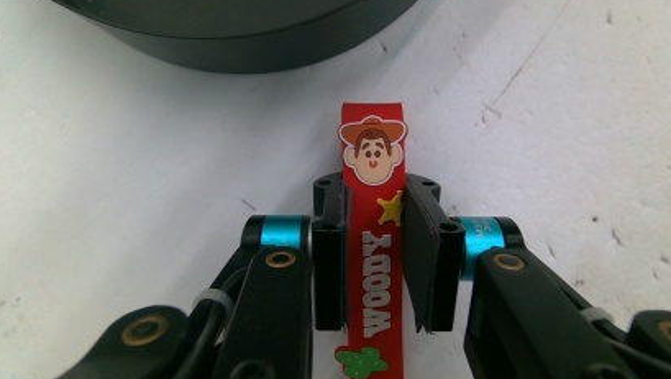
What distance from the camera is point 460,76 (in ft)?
0.360

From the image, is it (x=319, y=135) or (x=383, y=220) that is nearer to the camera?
(x=383, y=220)

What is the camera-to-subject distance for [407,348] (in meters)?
0.109

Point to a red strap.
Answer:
(371, 237)

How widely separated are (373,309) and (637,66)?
0.111 m

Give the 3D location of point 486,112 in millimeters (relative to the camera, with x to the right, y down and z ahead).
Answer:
(47, -24, 110)

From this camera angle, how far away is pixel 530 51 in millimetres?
110

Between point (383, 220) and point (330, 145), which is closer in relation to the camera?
point (383, 220)

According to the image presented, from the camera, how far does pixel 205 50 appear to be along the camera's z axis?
0.290 ft

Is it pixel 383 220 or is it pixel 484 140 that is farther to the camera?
pixel 484 140

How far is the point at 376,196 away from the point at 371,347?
40 mm

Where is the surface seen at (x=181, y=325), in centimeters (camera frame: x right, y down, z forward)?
(-2.4, 2.2, 5.6)

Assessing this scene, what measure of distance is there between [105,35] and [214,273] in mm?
82

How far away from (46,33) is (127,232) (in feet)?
0.222

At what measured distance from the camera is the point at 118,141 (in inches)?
4.37

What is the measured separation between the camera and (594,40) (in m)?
0.109

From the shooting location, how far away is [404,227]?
8.6 centimetres

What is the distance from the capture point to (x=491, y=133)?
0.110m
